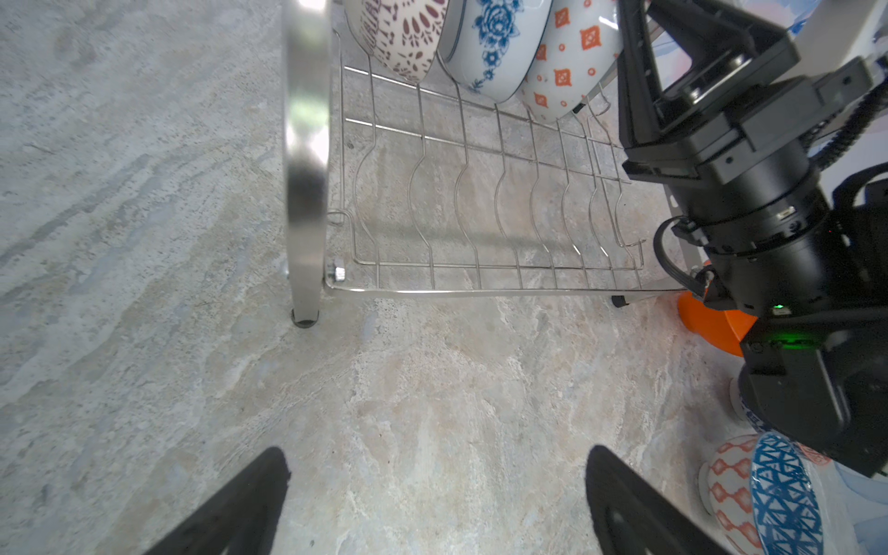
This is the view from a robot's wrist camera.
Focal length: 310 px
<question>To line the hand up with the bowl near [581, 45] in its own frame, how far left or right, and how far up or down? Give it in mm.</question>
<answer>right by 85 millimetres / up by 123 millimetres</answer>
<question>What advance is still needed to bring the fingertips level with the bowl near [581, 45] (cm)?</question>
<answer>16.0 centimetres</answer>
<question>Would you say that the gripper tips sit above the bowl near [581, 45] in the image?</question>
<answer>no</answer>
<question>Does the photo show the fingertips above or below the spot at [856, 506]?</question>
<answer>above</answer>
